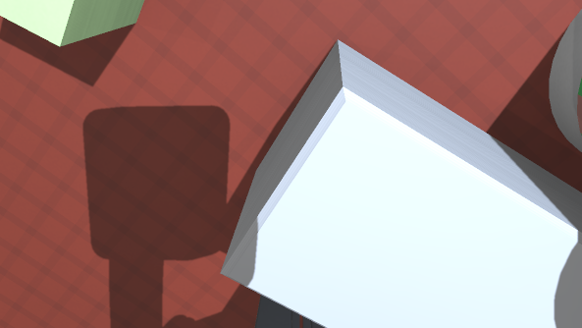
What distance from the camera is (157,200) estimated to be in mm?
142

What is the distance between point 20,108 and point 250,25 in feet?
0.240

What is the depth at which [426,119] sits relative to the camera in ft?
0.292

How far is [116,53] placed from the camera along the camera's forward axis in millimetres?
124

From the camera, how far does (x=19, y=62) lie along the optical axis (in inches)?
4.99

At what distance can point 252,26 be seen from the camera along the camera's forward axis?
118 mm

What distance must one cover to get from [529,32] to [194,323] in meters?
0.138

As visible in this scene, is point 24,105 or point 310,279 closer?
point 310,279

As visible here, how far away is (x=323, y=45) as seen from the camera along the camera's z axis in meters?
0.118

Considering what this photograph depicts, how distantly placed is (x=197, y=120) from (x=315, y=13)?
4.4cm

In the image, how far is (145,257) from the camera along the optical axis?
0.151 meters

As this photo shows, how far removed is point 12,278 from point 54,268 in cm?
1.7

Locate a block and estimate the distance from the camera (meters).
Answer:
(414, 221), 0.079 meters

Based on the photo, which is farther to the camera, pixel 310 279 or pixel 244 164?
pixel 244 164

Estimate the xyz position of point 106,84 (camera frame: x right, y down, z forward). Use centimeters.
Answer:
(-5.2, -2.2, 12.7)

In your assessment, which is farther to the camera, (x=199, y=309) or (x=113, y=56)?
(x=199, y=309)

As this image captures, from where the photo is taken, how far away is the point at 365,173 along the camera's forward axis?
7.6 cm

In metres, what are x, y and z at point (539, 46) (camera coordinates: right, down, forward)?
(0.063, -0.030, 0.114)
